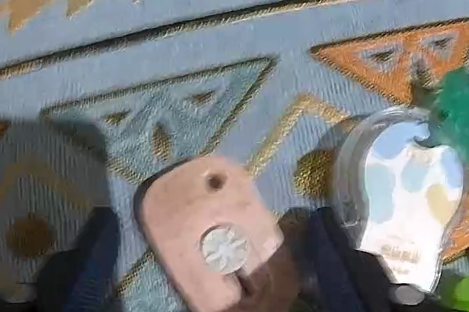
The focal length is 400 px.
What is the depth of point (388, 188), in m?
0.112
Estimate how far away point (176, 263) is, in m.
0.112
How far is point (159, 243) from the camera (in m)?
0.114
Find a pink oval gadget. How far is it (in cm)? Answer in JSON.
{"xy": [209, 229], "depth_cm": 11.5}
